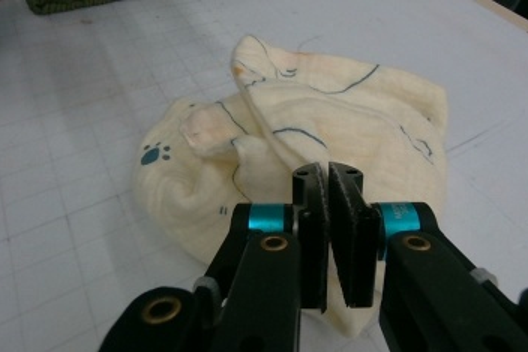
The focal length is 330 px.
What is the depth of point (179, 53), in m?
0.244
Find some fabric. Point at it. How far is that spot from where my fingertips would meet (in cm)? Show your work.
Where the fingertips would meet: pixel (316, 198), depth ≈ 11.2 cm
Fabric: pixel (320, 108), depth ≈ 11.9 cm
Ahead = object depth - fingertip depth = 11.9 - 11.2 = 0.7 cm
Right of the fingertips ≈ 0.2 cm
Down from the fingertips ≈ -3.2 cm
Distance = √(ahead² + right² + down²) = √(0.7² + 0.2² + (-3.2)²) = 3.3 cm
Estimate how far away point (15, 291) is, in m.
0.135
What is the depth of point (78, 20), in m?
0.257
